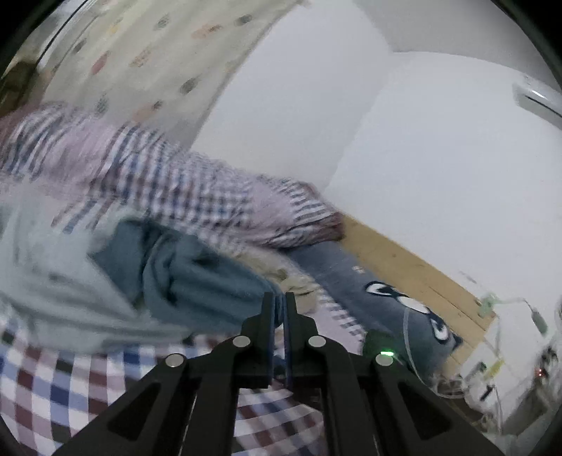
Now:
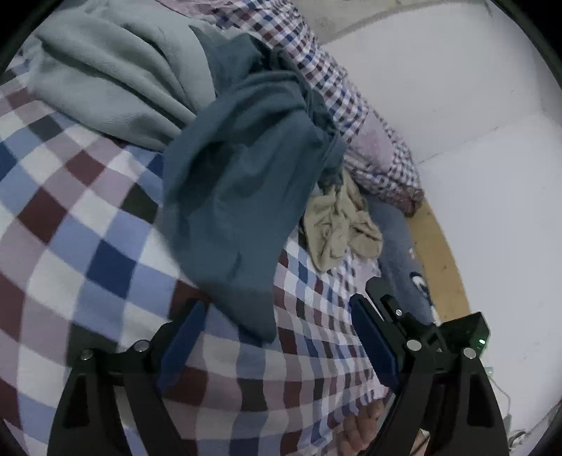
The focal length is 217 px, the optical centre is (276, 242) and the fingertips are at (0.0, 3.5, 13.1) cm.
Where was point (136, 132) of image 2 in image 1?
[106, 346]
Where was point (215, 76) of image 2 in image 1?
[122, 285]
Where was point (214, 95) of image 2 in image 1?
[128, 301]
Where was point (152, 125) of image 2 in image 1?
[111, 340]
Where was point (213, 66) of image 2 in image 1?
[115, 275]
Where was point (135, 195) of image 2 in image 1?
[128, 382]
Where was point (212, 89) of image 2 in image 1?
[126, 298]
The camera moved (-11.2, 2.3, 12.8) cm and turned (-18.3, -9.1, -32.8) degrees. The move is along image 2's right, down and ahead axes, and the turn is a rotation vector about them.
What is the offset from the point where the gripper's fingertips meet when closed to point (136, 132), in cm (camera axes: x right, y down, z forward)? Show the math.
Match in image 1: (106, 346)
Lens distortion: too large to triangulate
Depth ≈ 13.6 cm
Right of the camera ≈ -11.8 cm
Down from the camera ≈ -9.3 cm
From the fingertips = (right, down, depth) - fingertips = (-11.8, -9.3, 13.6) - (0.0, 3.5, 13.1) = (-11.8, -12.8, 0.5) cm
Between the fingers? no
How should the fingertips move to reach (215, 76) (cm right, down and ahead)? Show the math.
Match in image 1: (122, 285)
Lens distortion: too large to triangulate
Depth ≈ 17.1 cm
Right of the camera ≈ -6.5 cm
Down from the camera ≈ -17.4 cm
From the fingertips = (right, down, depth) - fingertips = (-6.5, -17.4, 17.1) - (0.0, 3.5, 13.1) = (-6.5, -20.9, 4.0) cm
Between the fingers? no
